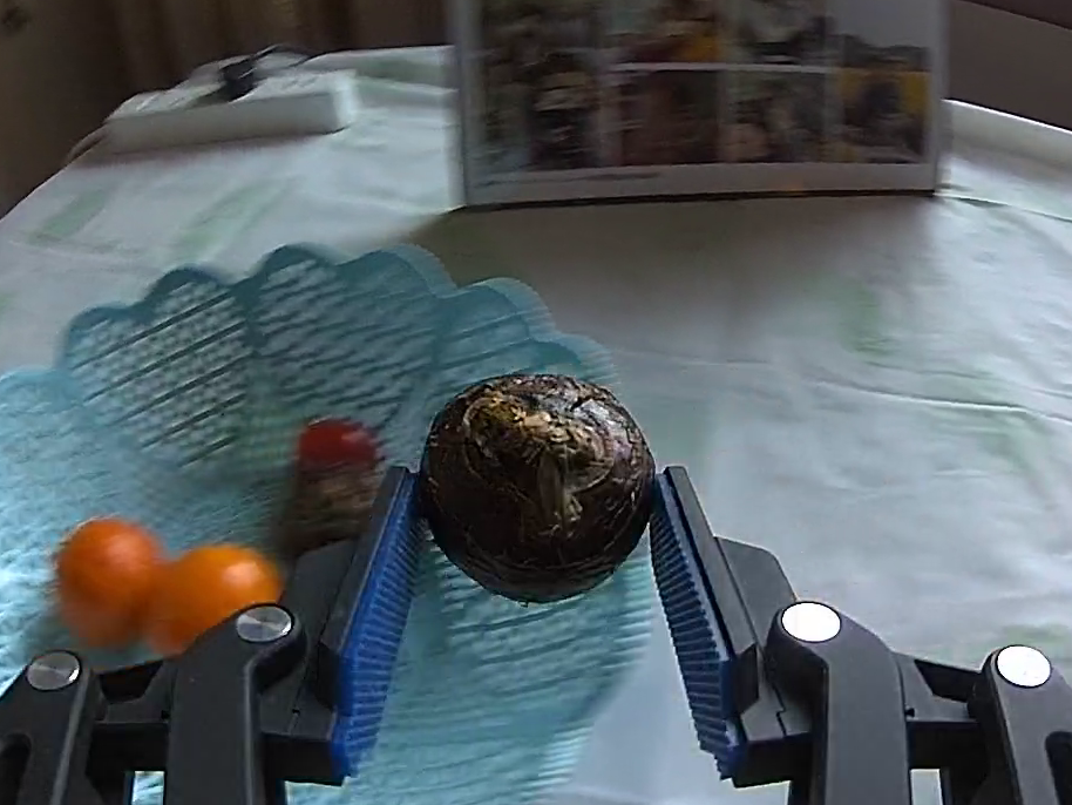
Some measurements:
- nearer to lens (the light blue lattice basket / the dark fruit at [535, 473]): The dark fruit.
- breadth of the dark fruit at [535, 473]: 0.04 m.
- true distance the light blue lattice basket at [170, 410] to the dark fruit at [535, 473]: 0.19 m.
